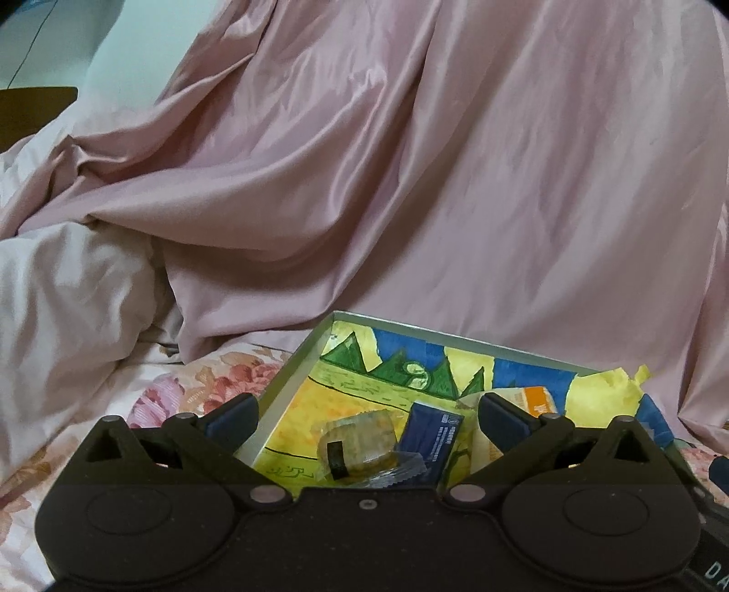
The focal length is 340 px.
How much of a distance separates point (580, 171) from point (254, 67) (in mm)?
437

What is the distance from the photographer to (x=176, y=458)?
0.08m

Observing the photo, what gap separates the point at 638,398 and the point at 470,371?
20.3 centimetres

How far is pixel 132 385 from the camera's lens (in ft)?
0.98

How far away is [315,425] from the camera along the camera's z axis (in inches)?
9.83

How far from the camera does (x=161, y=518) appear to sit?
0.147 ft

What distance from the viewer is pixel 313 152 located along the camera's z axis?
30.4 cm

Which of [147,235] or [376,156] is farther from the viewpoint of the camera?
[376,156]

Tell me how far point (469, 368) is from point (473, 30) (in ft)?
1.27

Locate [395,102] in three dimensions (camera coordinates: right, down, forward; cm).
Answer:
(2.9, -23.0, 31.9)

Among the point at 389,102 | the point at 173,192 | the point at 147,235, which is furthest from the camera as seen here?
the point at 389,102

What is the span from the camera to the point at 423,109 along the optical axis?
31.1cm

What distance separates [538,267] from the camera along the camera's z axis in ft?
1.33

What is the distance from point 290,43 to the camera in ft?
1.09

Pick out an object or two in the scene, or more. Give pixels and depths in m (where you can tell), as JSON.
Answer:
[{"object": "dark blue packet", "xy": [432, 434], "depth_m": 0.249}, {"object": "floral bedsheet", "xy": [191, 390], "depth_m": 0.256}, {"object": "clear-wrapped cake", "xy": [358, 439]}, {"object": "orange-and-cream packet", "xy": [531, 398], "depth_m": 0.189}, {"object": "shallow box", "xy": [298, 359], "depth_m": 0.281}]

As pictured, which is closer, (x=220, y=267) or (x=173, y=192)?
(x=173, y=192)

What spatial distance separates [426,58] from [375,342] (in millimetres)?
319

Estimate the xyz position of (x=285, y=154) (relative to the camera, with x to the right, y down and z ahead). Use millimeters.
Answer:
(-79, -152, 293)
